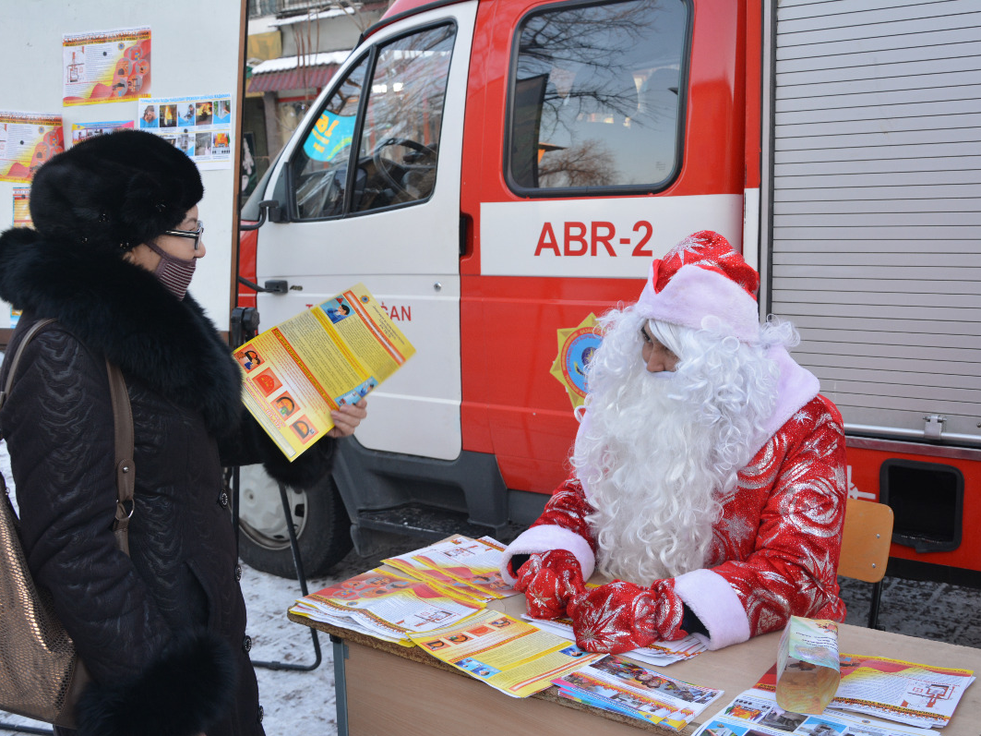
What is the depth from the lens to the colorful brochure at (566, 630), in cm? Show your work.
Edge pixels: (523, 618), (709, 642)
Real span across the view ≈ 39.0 cm
Span in pixels = sqrt((709 - 523)^2 + (642 - 618)^2) = 188 px
Focal length ≈ 870 px
Depth = focal length * real span / span in pixels = 870 * 39.0 / 188 = 180.5 cm
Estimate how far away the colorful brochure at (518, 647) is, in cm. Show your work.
Edge pixels: (410, 635), (603, 656)
Real span across the view ≈ 39.8 cm
Span in pixels = sqrt((603 - 410)^2 + (656 - 635)^2) = 194 px
Depth = focal length * real span / span in pixels = 870 * 39.8 / 194 = 178.5 cm
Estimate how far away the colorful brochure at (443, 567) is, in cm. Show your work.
Edge pixels: (389, 558), (514, 594)
Real span across the view ≈ 34.4 cm
Span in pixels = sqrt((514 - 389)^2 + (594 - 558)^2) = 130 px
Depth = focal length * real span / span in pixels = 870 * 34.4 / 130 = 230.2 cm
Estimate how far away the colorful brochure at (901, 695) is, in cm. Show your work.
Edge pixels: (840, 662), (973, 681)
Real span across the view ≈ 24.8 cm
Span in pixels = sqrt((973 - 840)^2 + (681 - 662)^2) = 134 px
Depth = focal length * real span / span in pixels = 870 * 24.8 / 134 = 161.0 cm
